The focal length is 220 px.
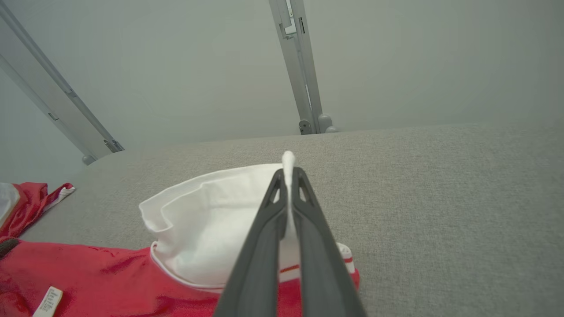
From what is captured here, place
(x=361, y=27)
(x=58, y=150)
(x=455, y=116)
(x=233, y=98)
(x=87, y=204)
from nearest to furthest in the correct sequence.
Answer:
(x=87, y=204) → (x=361, y=27) → (x=455, y=116) → (x=233, y=98) → (x=58, y=150)

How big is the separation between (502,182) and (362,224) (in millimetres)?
145

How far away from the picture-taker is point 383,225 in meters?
0.200

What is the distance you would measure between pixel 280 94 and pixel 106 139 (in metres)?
0.952

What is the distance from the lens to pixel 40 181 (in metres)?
0.806

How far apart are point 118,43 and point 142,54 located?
0.301ft

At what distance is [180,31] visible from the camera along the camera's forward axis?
60.9 cm

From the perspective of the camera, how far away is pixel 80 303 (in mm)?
206

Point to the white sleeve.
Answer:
(212,220)

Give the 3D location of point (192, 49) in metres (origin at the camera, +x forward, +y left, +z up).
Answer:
(0.632, 0.262, 0.317)

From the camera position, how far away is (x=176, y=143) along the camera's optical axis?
93.1cm

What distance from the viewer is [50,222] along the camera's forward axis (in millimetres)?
369

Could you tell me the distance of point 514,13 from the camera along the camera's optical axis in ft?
1.271

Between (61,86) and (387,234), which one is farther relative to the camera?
(61,86)

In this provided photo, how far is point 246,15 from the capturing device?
53.0cm

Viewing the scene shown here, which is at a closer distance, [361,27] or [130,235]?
[130,235]

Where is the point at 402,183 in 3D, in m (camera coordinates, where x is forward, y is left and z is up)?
(0.234, -0.130, -0.028)

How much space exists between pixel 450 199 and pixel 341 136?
177 millimetres
